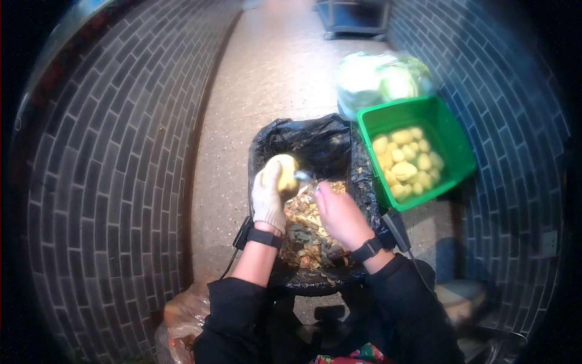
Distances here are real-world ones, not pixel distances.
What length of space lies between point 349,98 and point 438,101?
1.484 ft

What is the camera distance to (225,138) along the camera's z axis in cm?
101.6

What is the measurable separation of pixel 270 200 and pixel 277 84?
1026mm

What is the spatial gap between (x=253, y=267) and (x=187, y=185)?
0.825 meters

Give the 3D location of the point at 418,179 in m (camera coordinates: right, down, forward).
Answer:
(0.555, -0.022, 0.691)

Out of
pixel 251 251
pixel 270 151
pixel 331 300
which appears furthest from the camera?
pixel 331 300

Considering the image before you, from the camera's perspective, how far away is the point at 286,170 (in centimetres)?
34.7

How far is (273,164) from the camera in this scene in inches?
13.33

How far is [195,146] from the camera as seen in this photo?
3.240 ft

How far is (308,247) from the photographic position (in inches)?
24.35

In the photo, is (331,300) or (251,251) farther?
(331,300)

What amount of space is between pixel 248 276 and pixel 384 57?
0.967 metres

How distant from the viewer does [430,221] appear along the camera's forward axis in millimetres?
726

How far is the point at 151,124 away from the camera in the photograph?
2.008 ft

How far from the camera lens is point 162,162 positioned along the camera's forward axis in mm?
705

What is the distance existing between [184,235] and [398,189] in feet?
3.406

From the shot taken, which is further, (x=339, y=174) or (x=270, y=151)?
(x=339, y=174)

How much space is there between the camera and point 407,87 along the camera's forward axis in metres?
0.636

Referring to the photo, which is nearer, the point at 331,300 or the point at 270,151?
the point at 270,151

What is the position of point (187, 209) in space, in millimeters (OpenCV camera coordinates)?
(-578, 138, 892)

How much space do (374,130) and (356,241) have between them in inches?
26.40

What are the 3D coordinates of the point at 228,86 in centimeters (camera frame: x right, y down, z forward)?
(-45.8, -70.0, 113.7)

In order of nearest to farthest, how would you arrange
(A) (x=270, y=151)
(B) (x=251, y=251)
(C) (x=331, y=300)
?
(B) (x=251, y=251), (A) (x=270, y=151), (C) (x=331, y=300)
